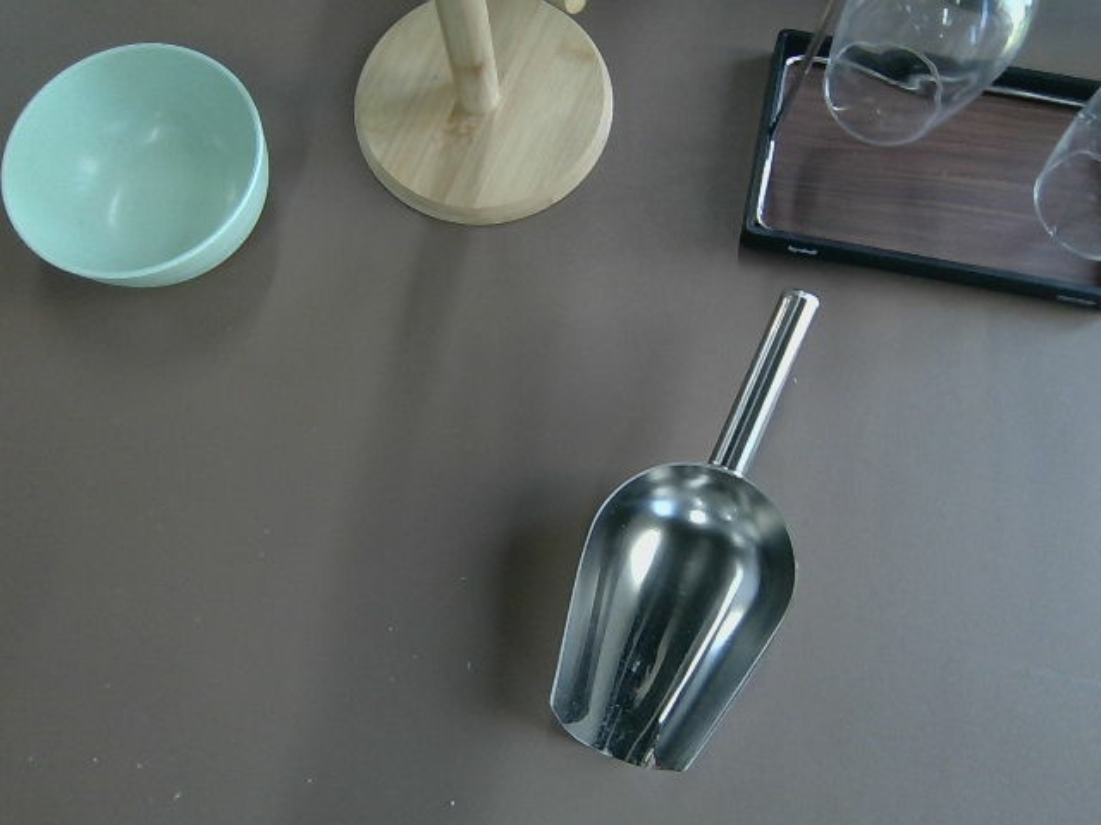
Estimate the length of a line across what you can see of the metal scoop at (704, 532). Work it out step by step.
Physical span ≈ 23.5 cm
Edge pixels: (605, 751), (812, 296)
Span in the image = √((812 - 605)² + (751 - 296)²) = 500 px
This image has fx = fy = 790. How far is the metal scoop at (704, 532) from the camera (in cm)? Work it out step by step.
Depth = focal length × physical span / span in the image = 790 × 23.5 / 500 = 37.1 cm
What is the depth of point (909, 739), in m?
0.379
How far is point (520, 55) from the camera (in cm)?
46.2
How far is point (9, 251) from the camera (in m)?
0.453
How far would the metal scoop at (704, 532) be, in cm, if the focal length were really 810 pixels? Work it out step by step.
Depth = focal length × physical span / span in the image = 810 × 23.5 / 500 = 38.1 cm
